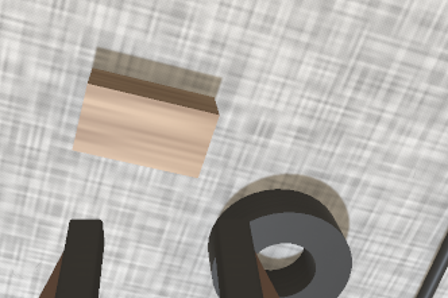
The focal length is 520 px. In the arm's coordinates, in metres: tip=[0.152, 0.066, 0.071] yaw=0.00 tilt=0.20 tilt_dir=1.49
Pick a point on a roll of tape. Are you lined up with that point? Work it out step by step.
Roll of tape: pixel (302, 228)
Spot straight below the gripper: (154, 49)
Error right in the image ≈ 0.066 m
Error up in the image ≈ -0.078 m
Image right, in the arm's axes = (cos(yaw), sin(yaw)) = (cos(0.00), sin(0.00)) = (1.000, 0.000)
Image up, in the arm's axes = (-sin(yaw), cos(yaw)) = (0.000, 1.000)
Move = error right × image right + error up × image up = 0.066 × (1.000, 0.000) + (-0.078) × (0.000, 1.000) = (0.066, -0.078) m
New position = tip + move = (0.152, 0.066) + (0.066, -0.078) = (0.218, -0.012) m
Distance to move = √(0.066² + (-0.078)²) = 0.102 m
Lined up (within 0.02 m)? 0.102 ≥ 0.02, so no
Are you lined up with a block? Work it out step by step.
Block: pixel (146, 123)
Spot straight below the gripper: (154, 49)
Error right in the image ≈ -0.004 m
Error up in the image ≈ -0.026 m
Image right, in the arm's axes = (cos(yaw), sin(yaw)) = (cos(0.00), sin(0.00)) = (1.000, 0.000)
Image up, in the arm's axes = (-sin(yaw), cos(yaw)) = (0.000, 1.000)
Move = error right × image right + error up × image up = -0.004 × (1.000, 0.000) + (-0.026) × (0.000, 1.000) = (-0.004, -0.026) m
New position = tip + move = (0.152, 0.066) + (-0.004, -0.026) = (0.148, 0.040) m
Distance to move = √((-0.004)² + (-0.026)²) = 0.026 m
Lined up (within 0.02 m)? 0.026 ≥ 0.02, so no
